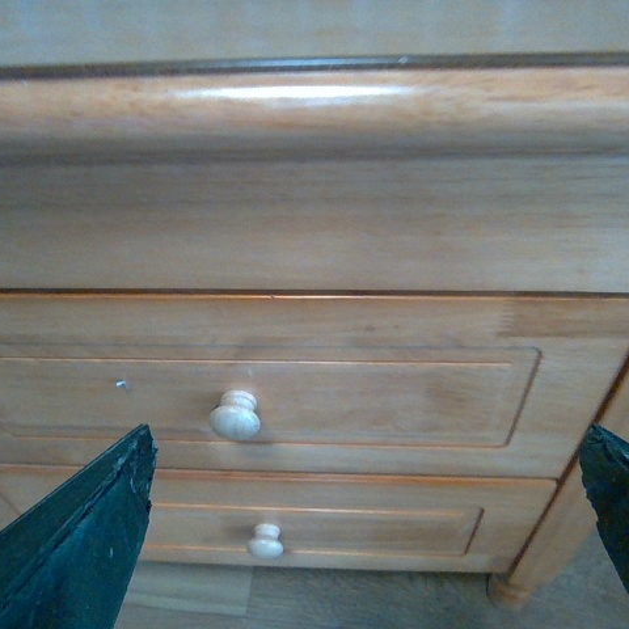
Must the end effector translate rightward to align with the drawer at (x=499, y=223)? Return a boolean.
True

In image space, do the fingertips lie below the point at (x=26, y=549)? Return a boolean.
False.

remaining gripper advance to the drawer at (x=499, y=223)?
10.3 centimetres or so.

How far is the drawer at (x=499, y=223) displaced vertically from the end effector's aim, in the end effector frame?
0.7 centimetres up in the wrist view.

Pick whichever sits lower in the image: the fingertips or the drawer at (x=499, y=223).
In the image, the fingertips appear lower than the drawer at (x=499, y=223).

